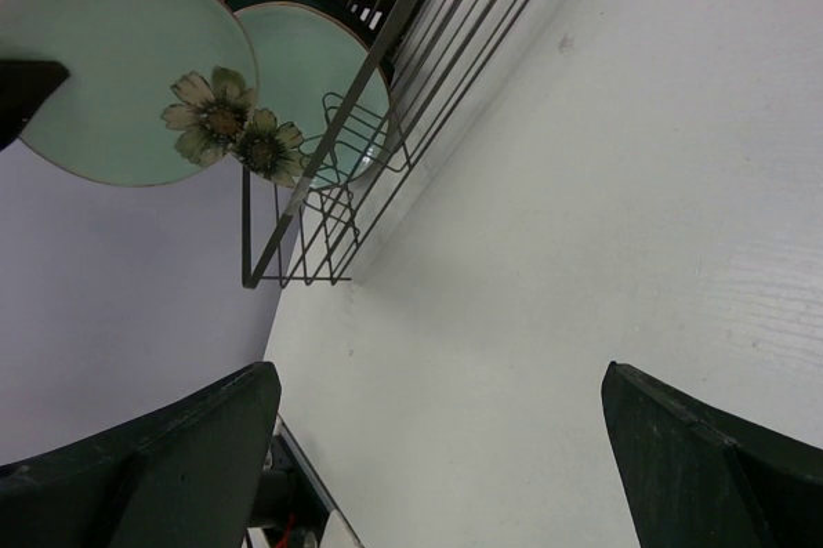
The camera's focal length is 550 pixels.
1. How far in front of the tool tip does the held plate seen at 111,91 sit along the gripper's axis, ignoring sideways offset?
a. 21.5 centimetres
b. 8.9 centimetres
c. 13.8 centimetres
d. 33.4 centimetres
d
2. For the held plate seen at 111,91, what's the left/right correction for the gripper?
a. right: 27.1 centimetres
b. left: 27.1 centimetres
b
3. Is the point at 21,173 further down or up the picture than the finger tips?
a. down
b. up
b
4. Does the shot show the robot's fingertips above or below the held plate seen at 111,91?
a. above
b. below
b
